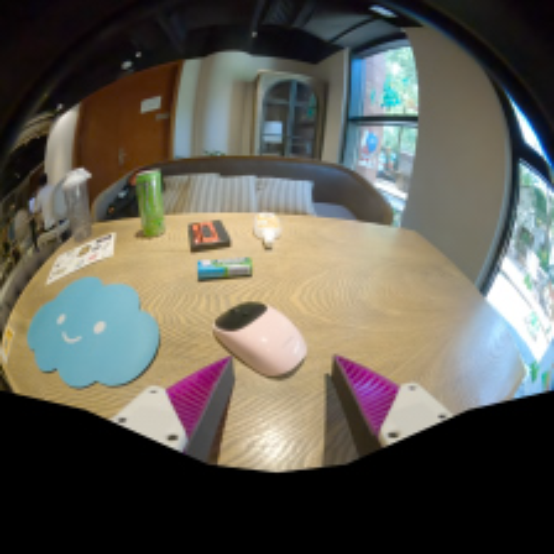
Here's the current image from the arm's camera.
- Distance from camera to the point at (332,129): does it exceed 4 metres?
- no
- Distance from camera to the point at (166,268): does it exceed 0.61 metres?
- no
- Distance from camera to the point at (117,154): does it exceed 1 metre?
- yes
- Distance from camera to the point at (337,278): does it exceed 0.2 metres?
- yes
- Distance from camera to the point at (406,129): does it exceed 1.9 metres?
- no
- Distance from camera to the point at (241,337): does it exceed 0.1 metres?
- yes
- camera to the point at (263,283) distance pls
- 0.321 metres
